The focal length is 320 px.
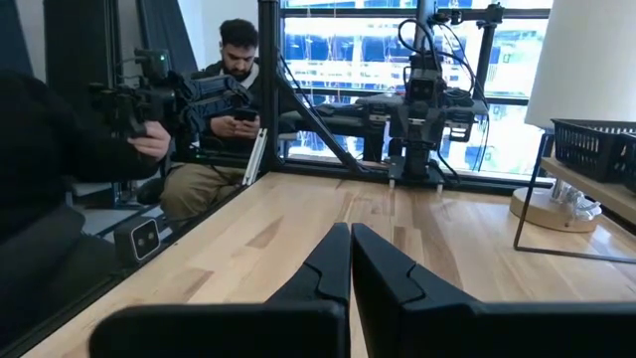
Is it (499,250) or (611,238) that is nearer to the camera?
(499,250)

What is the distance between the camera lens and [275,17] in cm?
70.1

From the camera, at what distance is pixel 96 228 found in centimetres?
222.4

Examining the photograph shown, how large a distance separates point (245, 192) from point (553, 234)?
0.571 m

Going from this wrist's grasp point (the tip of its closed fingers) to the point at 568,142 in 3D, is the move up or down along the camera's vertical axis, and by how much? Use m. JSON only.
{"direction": "up", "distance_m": 0.066}

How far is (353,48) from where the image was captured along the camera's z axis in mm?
2912

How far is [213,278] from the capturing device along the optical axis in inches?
15.50

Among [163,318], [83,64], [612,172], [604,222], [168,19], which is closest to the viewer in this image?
[163,318]

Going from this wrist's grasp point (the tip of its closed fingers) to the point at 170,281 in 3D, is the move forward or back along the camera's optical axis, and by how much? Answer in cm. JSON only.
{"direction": "forward", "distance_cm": 27.7}

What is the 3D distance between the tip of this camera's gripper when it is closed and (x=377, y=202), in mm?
553

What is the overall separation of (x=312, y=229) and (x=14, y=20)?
1795 millimetres

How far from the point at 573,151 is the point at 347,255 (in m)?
0.460

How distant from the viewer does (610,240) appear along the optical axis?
52.9cm

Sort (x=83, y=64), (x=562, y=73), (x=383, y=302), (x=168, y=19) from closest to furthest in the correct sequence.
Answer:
(x=383, y=302) → (x=562, y=73) → (x=83, y=64) → (x=168, y=19)

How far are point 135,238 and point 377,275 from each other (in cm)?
41.2

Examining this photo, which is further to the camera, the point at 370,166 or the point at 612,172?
the point at 370,166

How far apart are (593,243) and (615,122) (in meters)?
0.192

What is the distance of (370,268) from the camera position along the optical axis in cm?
7.7

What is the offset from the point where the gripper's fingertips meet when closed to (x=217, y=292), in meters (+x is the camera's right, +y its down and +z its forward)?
(-0.135, 0.113, 0.261)

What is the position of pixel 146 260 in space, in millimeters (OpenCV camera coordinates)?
(-232, 106, 415)

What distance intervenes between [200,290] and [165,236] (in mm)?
141

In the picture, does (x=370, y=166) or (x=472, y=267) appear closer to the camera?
(x=472, y=267)

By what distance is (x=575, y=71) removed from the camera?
516 millimetres

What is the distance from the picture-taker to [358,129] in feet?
4.018

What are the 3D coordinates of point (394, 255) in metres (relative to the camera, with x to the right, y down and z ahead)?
(0.017, 0.019, 0.079)

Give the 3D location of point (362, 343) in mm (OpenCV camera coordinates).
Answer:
(36, 159, 310)

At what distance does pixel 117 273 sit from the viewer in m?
0.389
